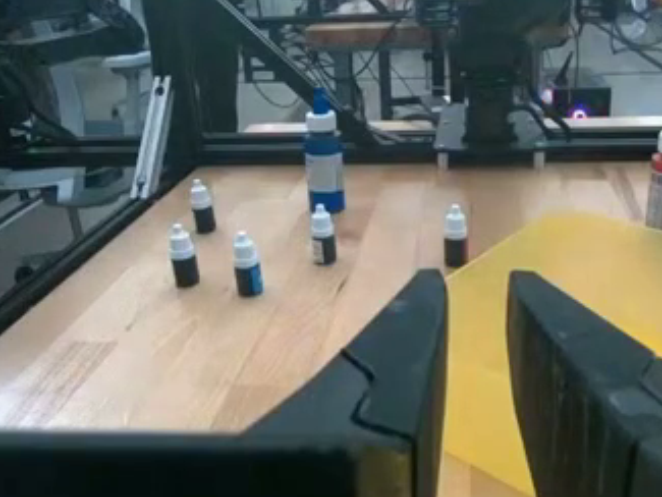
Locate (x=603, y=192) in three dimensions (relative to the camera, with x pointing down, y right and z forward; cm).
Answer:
(-5.6, 27.3, 62.8)

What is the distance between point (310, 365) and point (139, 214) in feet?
1.15

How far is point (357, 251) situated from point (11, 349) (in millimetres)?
258

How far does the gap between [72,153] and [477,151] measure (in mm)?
511

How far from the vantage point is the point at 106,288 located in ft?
1.79

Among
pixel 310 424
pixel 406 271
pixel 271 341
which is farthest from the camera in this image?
pixel 406 271

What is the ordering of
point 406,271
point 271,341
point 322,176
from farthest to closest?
point 322,176, point 406,271, point 271,341

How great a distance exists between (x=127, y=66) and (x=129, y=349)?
2.476 ft

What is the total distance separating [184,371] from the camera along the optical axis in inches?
16.62

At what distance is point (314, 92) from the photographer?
2.204ft

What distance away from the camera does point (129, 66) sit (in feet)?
3.57

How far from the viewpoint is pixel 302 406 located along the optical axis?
66 millimetres

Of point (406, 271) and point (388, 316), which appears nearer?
point (388, 316)

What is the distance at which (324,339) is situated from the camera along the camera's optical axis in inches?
17.16

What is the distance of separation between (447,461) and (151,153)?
553 mm

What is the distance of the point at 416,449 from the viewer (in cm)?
6.4

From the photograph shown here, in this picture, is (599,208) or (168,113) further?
(168,113)

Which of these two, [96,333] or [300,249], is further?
[300,249]

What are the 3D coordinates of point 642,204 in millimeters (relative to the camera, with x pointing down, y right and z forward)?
(-41, 294, 586)

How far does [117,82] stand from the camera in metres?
1.10

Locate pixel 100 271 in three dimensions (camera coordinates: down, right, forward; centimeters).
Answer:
(1.8, -18.9, 57.5)

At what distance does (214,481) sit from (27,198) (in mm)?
938

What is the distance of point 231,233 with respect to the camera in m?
0.62
